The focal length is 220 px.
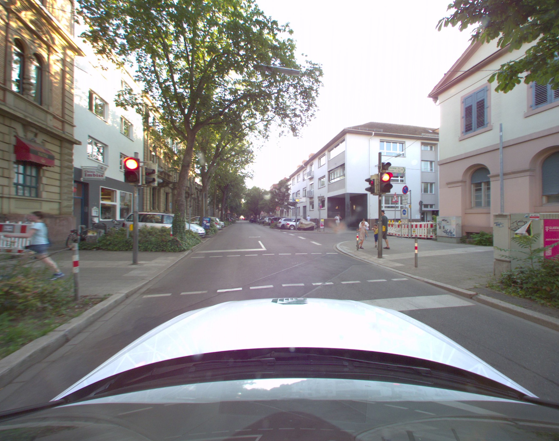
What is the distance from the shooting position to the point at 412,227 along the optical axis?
14.6 meters

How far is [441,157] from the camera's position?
1213cm

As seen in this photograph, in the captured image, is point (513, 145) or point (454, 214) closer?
point (513, 145)

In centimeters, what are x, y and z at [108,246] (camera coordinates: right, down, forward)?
(-677, 102, 886)

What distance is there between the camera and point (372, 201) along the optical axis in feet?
77.5

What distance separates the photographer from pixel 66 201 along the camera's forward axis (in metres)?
11.2

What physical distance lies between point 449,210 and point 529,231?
27.7 ft

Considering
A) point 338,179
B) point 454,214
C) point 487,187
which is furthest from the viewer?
point 338,179

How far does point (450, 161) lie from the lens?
1155 centimetres

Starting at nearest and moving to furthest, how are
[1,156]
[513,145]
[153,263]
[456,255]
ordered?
1. [153,263]
2. [456,255]
3. [1,156]
4. [513,145]

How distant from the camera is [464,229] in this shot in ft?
35.5

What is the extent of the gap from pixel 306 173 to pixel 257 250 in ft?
96.7

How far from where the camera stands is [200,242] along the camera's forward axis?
478 inches

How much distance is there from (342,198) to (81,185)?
2541 centimetres

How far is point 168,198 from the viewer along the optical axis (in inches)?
1064

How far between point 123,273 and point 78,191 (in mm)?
11307

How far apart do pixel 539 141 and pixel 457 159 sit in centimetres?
322

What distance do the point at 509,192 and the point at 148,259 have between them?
14.8 metres

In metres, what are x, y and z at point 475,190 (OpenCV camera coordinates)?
(11.09, -1.66, 11.84)

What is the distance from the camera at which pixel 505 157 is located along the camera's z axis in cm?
910

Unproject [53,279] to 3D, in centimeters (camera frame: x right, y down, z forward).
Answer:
(-380, 98, 380)

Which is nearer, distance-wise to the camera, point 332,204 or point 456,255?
point 456,255

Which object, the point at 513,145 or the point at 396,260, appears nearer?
the point at 396,260
